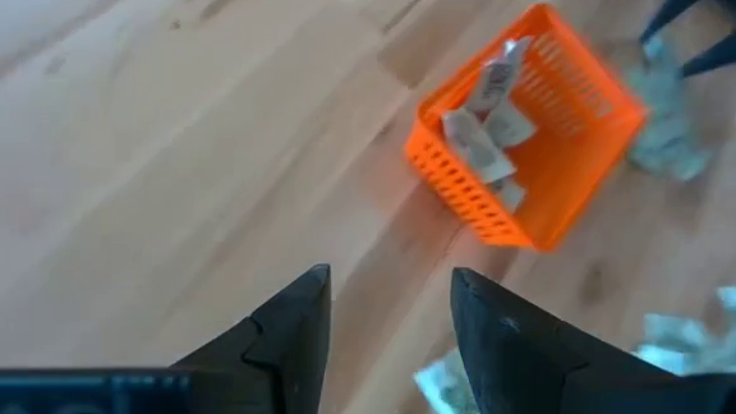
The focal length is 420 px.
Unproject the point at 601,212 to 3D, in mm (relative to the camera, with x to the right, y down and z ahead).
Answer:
(188, 5, 336)

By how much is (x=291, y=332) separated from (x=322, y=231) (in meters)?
0.19

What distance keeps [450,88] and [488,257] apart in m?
0.12

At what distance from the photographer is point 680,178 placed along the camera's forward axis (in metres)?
0.38

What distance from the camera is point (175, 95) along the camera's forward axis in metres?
0.26

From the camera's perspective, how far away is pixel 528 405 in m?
0.07

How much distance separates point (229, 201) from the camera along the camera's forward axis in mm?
247

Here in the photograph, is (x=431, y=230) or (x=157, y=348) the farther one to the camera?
(x=431, y=230)

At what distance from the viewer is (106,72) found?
0.24 metres

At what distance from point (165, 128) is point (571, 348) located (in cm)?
24.8

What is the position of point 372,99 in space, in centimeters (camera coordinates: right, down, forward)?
(0.3, -7.7, 29.9)

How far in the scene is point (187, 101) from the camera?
0.840 ft

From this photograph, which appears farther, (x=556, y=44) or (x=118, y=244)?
(x=556, y=44)

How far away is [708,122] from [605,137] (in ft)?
0.64

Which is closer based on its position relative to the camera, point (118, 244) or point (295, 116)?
point (118, 244)

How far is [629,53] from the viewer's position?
1.332 ft

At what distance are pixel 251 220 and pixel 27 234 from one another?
4.47 inches

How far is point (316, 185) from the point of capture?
0.877ft

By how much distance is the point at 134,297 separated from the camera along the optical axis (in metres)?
0.22

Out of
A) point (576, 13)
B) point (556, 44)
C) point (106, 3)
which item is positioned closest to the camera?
point (106, 3)

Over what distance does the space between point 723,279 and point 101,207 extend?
477 mm

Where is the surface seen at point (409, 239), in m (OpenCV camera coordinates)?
(0.028, 0.022, 0.277)

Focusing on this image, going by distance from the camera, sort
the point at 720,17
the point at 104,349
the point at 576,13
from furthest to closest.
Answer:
the point at 720,17 → the point at 576,13 → the point at 104,349
